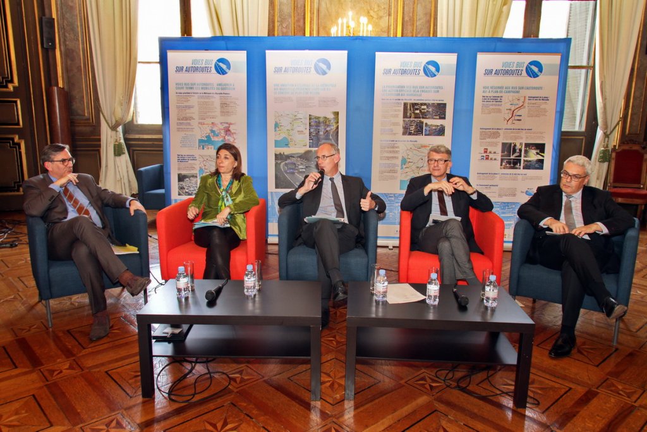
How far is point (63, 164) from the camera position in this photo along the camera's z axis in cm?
308

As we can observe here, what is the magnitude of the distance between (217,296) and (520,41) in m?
3.91

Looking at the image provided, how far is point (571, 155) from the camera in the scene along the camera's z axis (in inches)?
266

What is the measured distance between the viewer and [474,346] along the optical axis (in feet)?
7.70

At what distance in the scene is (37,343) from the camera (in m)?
2.80

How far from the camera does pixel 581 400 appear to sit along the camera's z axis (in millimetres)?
2268

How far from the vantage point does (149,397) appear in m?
2.24

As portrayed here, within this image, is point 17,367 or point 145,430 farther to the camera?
point 17,367

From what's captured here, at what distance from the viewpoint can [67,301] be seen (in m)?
3.46

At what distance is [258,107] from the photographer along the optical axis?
186 inches

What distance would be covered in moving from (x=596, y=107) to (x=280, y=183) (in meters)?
4.81

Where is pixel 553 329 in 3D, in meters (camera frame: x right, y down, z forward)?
(1.52, 0.75, 3.06)

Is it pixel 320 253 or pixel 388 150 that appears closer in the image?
pixel 320 253

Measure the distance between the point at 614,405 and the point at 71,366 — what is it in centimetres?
281

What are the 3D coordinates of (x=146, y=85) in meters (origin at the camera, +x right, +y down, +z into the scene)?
(-2.71, -1.99, 7.09)

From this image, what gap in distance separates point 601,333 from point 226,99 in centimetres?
379

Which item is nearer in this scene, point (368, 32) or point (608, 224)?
point (608, 224)

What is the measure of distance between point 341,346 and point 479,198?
1.46m

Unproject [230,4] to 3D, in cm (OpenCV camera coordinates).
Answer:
(-120, -271, 594)

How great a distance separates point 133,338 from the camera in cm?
286

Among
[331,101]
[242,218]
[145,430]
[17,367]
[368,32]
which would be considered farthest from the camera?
[368,32]

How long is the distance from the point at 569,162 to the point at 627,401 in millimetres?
1509

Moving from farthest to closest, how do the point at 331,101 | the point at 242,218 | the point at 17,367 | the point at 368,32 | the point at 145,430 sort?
the point at 368,32 > the point at 331,101 > the point at 242,218 > the point at 17,367 > the point at 145,430
